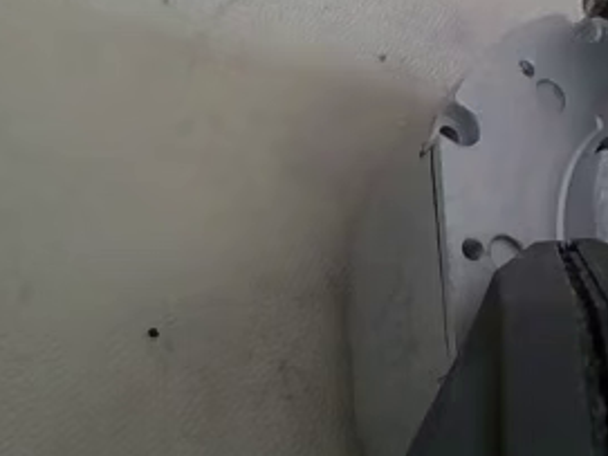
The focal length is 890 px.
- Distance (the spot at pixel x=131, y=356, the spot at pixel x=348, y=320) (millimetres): 30
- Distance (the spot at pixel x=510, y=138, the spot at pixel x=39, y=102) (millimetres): 62
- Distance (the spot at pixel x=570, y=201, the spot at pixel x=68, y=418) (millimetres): 65
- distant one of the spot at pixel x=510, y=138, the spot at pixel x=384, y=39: spot at pixel x=384, y=39
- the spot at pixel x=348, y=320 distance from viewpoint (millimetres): 126
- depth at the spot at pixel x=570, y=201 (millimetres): 110
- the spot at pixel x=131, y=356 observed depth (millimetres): 114
